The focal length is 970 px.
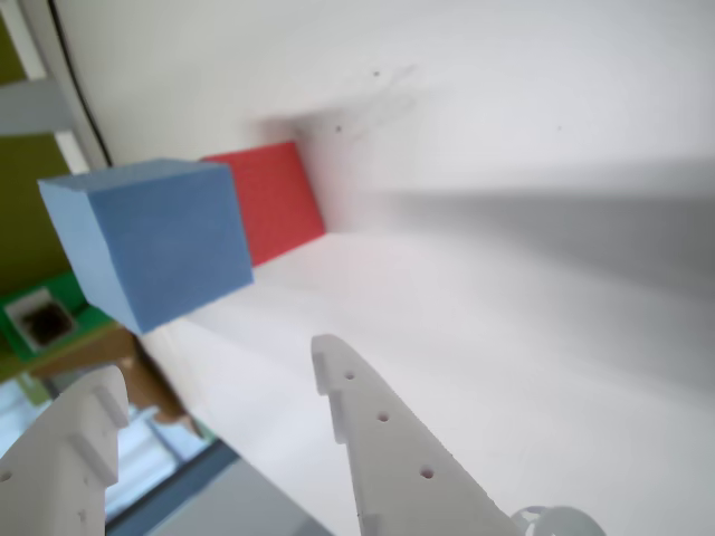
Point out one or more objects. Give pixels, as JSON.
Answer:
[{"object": "red cube", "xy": [280, 201]}, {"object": "blue cube", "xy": [156, 240]}]

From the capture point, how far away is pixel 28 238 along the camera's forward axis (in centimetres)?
53.2

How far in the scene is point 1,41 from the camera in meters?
0.487

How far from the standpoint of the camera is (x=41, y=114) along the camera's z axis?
0.507 m

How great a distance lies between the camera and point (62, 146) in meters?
0.543

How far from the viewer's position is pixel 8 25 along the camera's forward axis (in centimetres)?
49.3

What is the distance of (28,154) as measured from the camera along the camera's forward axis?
1.711 ft

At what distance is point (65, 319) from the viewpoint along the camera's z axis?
0.535m

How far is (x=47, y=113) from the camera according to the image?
1.668ft
